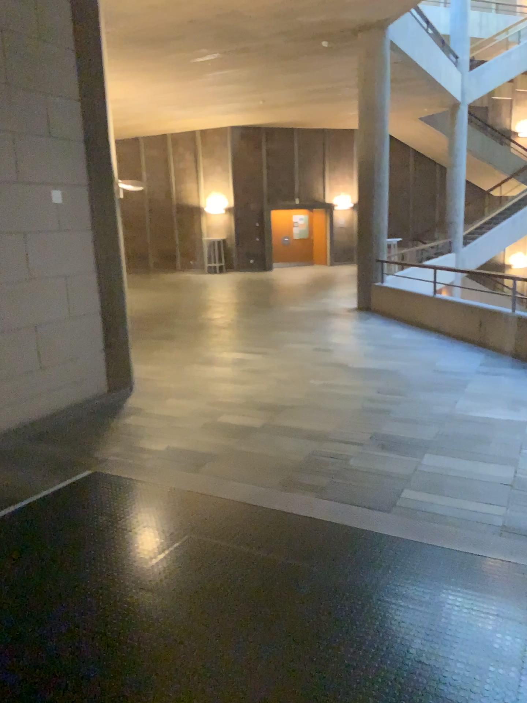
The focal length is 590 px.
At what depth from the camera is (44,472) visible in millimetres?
4074

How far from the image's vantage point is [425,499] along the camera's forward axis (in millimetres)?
3514

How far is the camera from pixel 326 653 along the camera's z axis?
2.21 metres

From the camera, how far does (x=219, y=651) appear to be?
223cm

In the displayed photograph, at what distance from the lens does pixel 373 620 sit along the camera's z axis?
2.39 meters

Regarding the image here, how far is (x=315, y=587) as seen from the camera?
263 cm

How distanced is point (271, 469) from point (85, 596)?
169cm

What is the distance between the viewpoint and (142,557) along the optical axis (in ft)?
9.47

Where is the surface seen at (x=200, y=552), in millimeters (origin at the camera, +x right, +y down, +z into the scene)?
(-310, 1040, 2941)

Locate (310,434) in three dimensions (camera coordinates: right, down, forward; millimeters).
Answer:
(378, 712, 4656)

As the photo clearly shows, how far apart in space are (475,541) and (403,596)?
695 millimetres

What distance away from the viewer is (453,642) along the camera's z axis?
226 centimetres

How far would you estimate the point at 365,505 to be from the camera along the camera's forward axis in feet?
11.4

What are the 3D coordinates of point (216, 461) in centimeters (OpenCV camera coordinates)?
(-32, 83, 416)

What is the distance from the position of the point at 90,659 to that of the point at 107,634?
0.48ft
